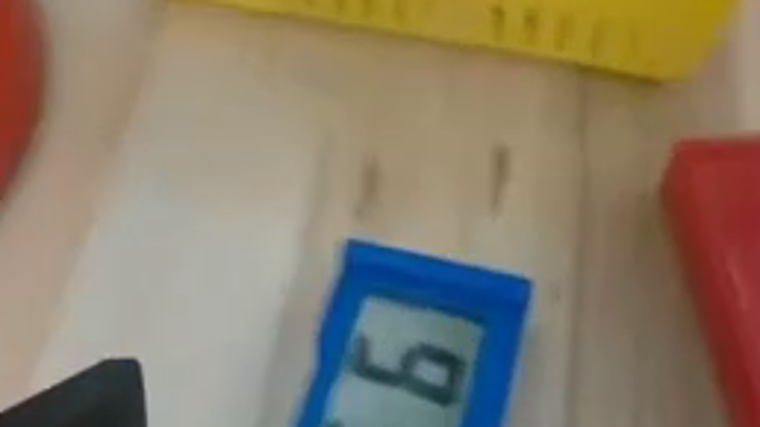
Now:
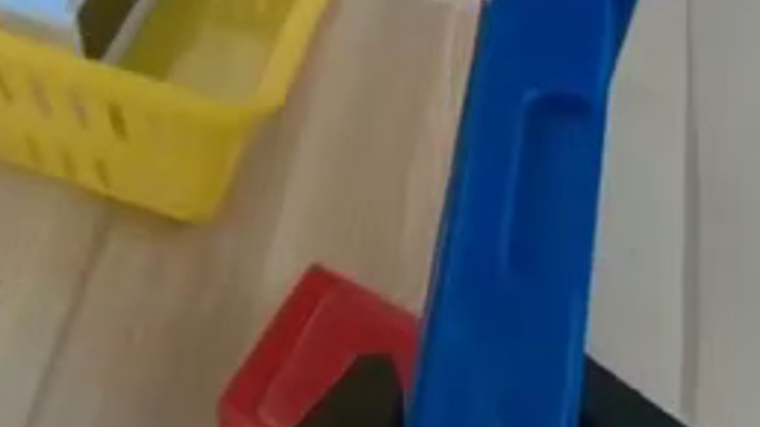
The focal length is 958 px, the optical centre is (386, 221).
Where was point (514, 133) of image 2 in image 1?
moved
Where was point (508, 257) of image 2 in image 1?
moved
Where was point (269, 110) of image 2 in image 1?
out of view
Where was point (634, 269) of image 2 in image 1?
out of view
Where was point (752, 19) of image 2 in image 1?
out of view
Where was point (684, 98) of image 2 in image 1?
out of view
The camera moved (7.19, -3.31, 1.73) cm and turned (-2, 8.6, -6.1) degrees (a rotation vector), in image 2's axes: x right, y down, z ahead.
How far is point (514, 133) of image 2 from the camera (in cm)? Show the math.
Same point in image 1: it moved, so can't triangulate
Depth ≈ 9.0 cm
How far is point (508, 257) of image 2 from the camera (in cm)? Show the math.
Same point in image 1: it moved, so can't triangulate
Depth ≈ 8.4 cm
